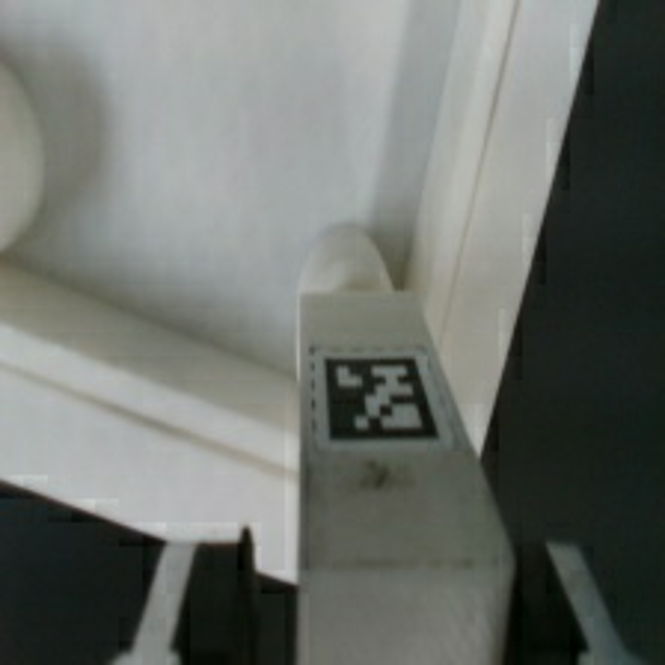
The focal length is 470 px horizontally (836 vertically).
9 centimeters — is pixel (636, 396) closer than that to the camera? Answer in JSON.
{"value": false}

the depth at the panel seen at (179, 328) (cm)? Answer in JSON.
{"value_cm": 16.0}

So how far away from us is pixel (363, 523) in this picture (cm)? Answer in JSON.
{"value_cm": 6.5}

Give the depth of pixel (304, 161) relative to the camera. Use cm. Answer in JSON.
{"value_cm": 15.4}

Depth check: which is nearer the camera, pixel (241, 250) or pixel (568, 369)? Answer in JSON.
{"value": "pixel (241, 250)"}

Please tell me the depth of pixel (550, 236) as seen from the camera. Use cm. Answer in JSON.
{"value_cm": 16.9}

Now find how far pixel (241, 250) is from the panel seen at (179, 328). Use cm. Answer in JSON.
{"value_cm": 2.6}

